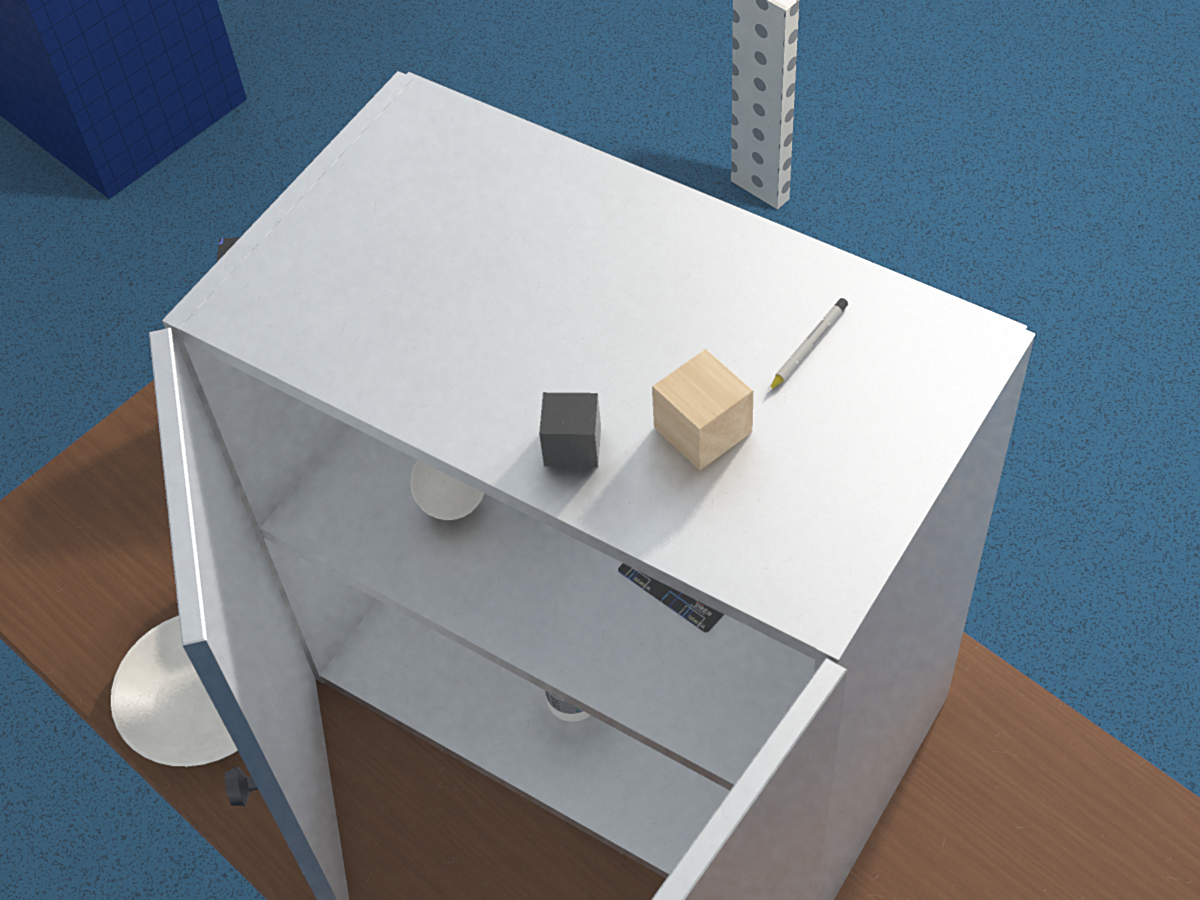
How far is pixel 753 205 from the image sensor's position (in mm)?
3075

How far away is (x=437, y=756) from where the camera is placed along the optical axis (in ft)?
4.919

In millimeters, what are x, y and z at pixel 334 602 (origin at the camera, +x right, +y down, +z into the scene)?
(-229, 132, 1498)

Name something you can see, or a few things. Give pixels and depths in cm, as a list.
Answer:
- block (570, 429): 102.6 cm

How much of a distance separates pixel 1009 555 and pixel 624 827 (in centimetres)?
135.5

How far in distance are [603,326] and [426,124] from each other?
8.89 inches

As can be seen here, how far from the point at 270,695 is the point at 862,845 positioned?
1.677 feet

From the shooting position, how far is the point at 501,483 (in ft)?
3.440

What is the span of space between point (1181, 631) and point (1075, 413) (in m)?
0.410

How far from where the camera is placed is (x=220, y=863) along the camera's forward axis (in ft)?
7.967

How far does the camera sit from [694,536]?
1.020 metres

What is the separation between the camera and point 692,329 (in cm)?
110.8

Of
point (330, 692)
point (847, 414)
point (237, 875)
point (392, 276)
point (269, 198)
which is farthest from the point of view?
point (269, 198)

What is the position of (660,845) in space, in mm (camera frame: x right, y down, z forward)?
(50, 325, 1426)

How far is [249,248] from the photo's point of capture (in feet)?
3.831

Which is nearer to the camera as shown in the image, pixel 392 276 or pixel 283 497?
pixel 392 276

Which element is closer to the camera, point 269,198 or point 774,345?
point 774,345

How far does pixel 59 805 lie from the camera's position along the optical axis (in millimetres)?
2492
